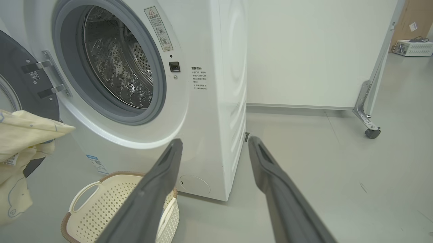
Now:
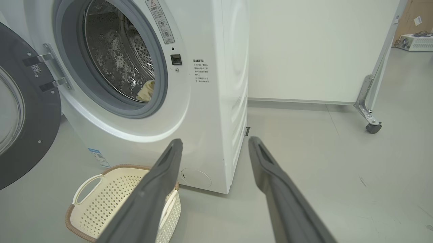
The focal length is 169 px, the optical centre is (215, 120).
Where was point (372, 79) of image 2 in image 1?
[370, 84]
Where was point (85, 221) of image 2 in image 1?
[81, 230]
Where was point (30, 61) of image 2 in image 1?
[29, 68]
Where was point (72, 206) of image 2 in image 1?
[68, 214]
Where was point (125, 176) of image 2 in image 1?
[123, 183]
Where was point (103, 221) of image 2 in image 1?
[100, 229]
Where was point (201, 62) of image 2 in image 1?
[199, 70]
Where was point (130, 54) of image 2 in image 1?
[129, 61]
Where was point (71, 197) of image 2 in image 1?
[68, 206]
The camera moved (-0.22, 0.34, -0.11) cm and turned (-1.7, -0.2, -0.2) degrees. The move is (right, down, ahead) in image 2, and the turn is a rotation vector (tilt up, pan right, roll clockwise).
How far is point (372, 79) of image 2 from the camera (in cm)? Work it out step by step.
Match in image 1: (370, 84)
Lens distortion: too large to triangulate
Estimated depth ≈ 82.4 cm
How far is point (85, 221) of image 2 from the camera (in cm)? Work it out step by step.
Match in image 1: (81, 230)
Lens distortion: too large to triangulate
Estimated depth ≈ 47.2 cm
